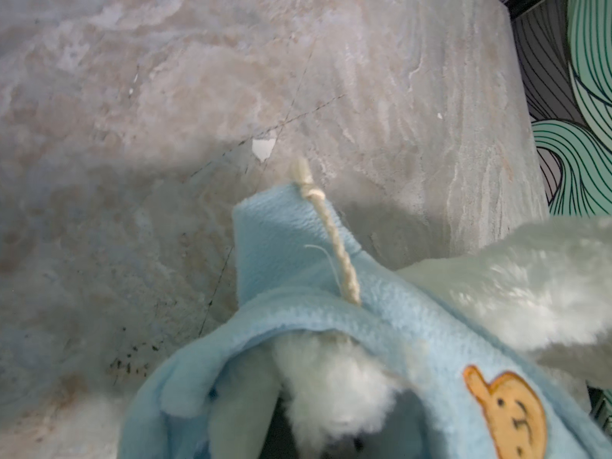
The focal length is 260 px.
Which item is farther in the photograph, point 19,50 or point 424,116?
point 424,116

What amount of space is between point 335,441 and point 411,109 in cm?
30.3

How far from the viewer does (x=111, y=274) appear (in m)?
0.126

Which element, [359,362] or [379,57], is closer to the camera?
[359,362]

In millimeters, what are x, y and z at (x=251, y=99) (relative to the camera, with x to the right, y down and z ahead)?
(-39, -85, 183)

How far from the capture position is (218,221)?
157 millimetres

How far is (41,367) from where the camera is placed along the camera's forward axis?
0.108 metres

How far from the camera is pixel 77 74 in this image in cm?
13.2

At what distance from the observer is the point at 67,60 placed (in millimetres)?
131

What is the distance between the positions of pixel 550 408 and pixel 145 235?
0.609 ft

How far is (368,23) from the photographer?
0.884 ft

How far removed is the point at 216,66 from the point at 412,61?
0.782 feet

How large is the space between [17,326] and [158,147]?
0.099m

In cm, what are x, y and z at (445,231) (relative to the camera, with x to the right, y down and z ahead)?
(15.3, 0.3, 28.6)

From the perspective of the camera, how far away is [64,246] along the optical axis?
0.388 feet

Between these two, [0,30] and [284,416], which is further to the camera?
[0,30]

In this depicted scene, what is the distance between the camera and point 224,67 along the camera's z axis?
0.176 metres
